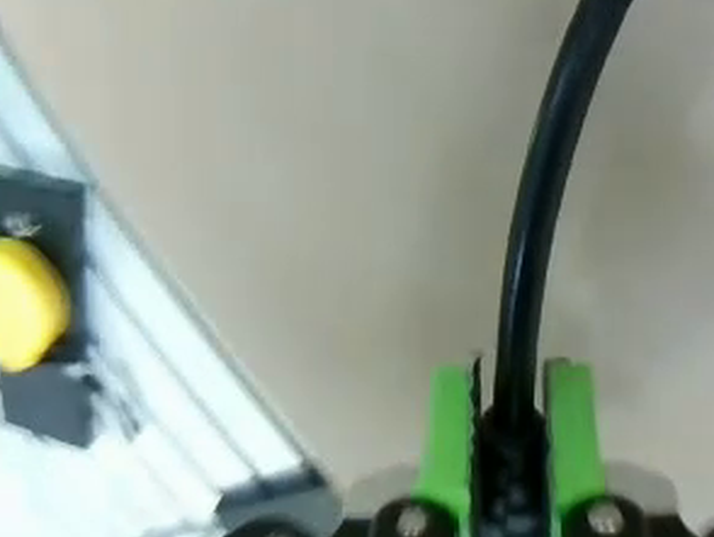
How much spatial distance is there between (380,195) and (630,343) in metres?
0.072

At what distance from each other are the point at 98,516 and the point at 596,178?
1.317ft

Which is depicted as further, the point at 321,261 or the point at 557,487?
the point at 321,261

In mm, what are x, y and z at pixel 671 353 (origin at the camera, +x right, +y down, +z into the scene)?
(78, 22, 209)

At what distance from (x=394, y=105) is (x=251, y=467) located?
0.947 feet

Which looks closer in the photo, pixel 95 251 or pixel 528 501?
pixel 528 501

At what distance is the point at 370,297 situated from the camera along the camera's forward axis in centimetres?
22.4

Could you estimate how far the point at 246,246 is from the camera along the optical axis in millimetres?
227

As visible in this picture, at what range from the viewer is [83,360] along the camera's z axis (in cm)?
43.2

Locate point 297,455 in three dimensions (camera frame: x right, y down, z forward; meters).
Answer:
(-0.031, 0.094, 0.436)

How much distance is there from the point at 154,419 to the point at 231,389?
5.3 centimetres

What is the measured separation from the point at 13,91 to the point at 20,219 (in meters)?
0.061

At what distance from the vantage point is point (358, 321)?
22.8 centimetres

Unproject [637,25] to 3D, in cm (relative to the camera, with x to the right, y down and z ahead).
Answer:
(6.1, -5.3, 18.0)

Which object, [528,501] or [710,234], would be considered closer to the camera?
[528,501]

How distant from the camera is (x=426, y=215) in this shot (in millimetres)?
211

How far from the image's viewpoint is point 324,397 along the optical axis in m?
0.240

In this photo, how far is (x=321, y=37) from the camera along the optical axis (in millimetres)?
200

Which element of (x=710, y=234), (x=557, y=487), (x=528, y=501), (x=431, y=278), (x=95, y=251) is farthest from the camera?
(x=95, y=251)

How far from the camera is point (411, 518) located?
11.1cm

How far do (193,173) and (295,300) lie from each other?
0.042 m

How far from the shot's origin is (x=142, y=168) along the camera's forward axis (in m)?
0.227

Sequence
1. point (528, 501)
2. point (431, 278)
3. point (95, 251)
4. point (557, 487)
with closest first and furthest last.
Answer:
point (557, 487) < point (528, 501) < point (431, 278) < point (95, 251)
